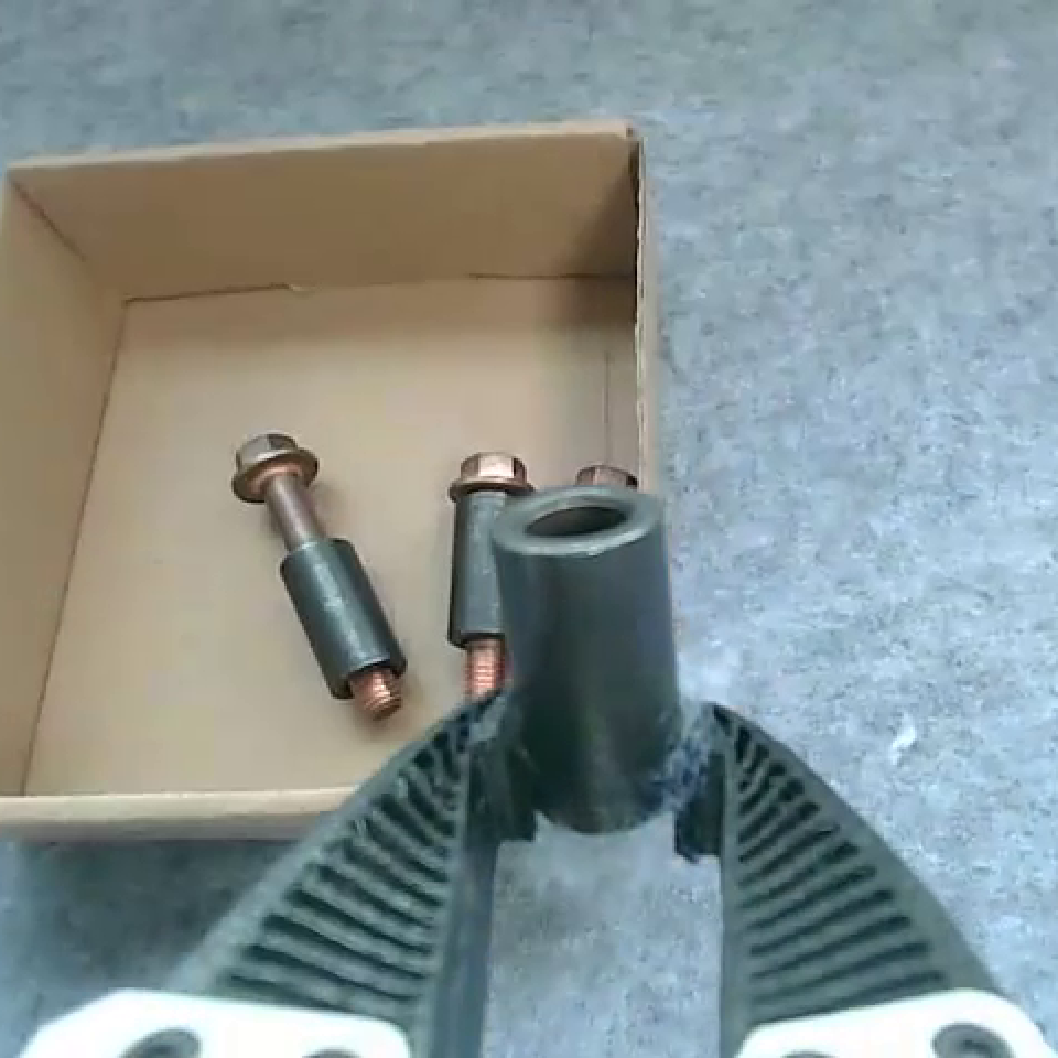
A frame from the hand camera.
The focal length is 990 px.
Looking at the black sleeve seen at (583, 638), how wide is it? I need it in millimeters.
Roughly 18 mm.
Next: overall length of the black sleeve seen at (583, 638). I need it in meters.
Estimated 0.039 m.
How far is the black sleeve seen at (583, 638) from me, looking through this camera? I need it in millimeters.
Approximately 101 mm.
